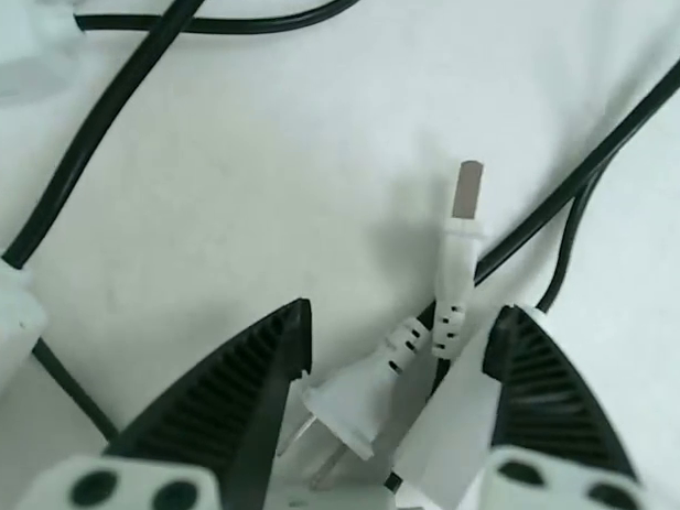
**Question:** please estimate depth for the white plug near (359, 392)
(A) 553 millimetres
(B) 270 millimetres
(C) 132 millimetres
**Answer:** (C)

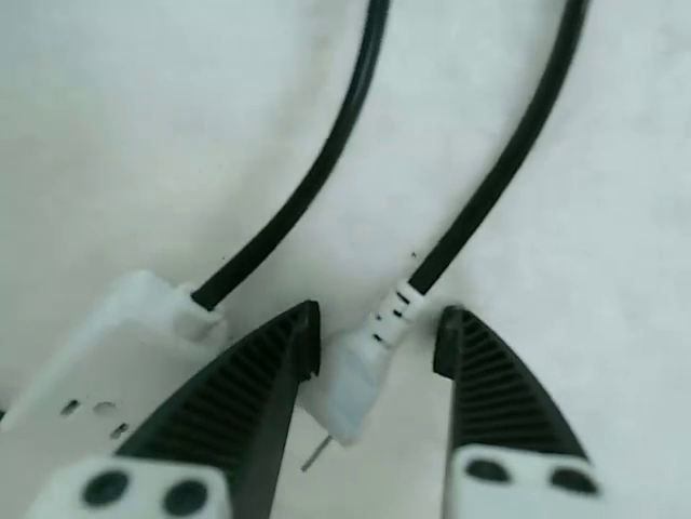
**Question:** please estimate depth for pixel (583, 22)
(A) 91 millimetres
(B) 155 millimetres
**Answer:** (A)

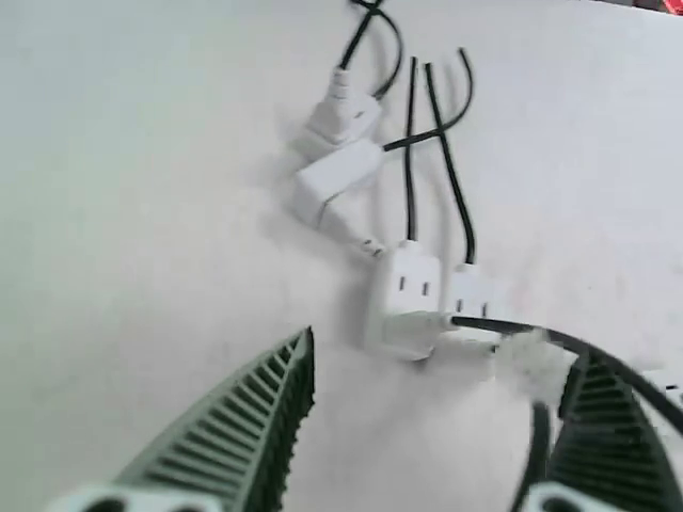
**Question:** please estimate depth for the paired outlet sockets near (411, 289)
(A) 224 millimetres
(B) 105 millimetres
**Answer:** (A)

